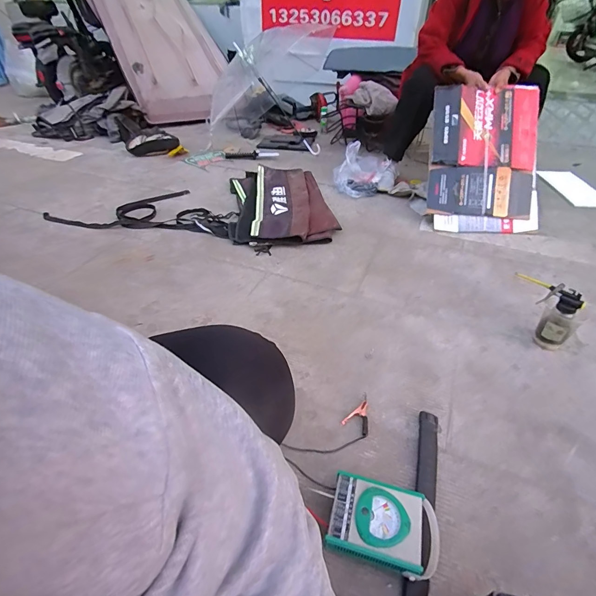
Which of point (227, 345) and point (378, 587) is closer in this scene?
point (227, 345)

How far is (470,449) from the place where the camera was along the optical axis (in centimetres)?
69.7

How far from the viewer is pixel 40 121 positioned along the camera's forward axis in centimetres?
189.5

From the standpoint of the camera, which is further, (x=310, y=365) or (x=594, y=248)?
(x=594, y=248)

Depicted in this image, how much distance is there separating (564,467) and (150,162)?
195.1 cm

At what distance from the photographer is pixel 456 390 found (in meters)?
0.799

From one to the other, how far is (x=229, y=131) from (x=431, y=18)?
1183 mm

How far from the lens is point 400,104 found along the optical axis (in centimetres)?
153.1

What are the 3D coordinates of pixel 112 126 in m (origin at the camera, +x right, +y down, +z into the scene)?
(-1.020, -0.947, 1.925)

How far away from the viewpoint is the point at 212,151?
186.7cm

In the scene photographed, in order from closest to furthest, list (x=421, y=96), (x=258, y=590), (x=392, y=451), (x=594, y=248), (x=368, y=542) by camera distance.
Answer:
1. (x=258, y=590)
2. (x=368, y=542)
3. (x=392, y=451)
4. (x=594, y=248)
5. (x=421, y=96)

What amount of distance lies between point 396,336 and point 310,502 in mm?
463

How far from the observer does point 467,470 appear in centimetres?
66.6

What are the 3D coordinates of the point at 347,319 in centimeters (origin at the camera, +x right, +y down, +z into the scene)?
(13.7, 6.0, 96.8)

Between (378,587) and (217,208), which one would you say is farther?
(217,208)

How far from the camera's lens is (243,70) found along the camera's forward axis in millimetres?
1599

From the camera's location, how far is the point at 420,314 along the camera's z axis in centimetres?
98.8

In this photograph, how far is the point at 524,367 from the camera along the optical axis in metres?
0.844

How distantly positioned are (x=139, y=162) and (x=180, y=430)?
1.909 metres

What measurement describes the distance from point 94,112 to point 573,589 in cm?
252.9

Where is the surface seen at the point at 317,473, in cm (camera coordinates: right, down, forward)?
(3.7, 32.6, 65.2)

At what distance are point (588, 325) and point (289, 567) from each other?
1.088 meters

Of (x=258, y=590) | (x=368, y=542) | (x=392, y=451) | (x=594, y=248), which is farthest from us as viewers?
(x=594, y=248)
